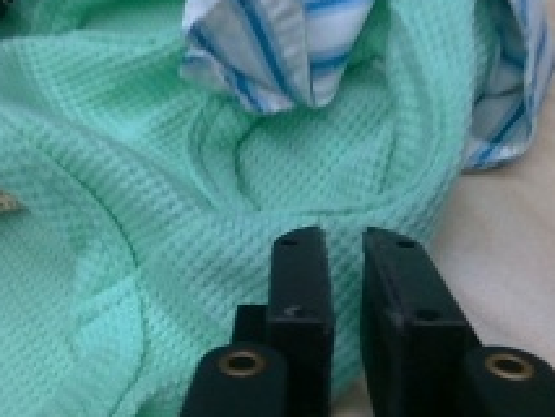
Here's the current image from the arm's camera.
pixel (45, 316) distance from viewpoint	4.8 inches
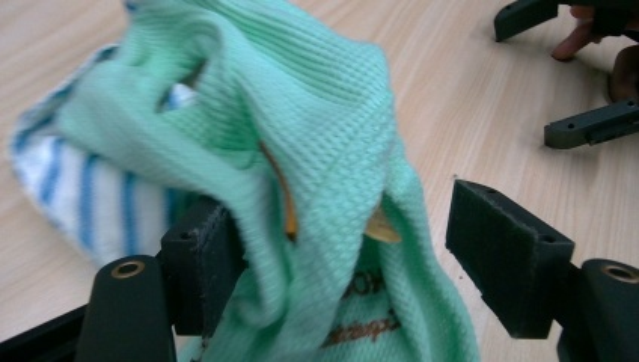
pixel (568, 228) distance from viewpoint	6.9 inches
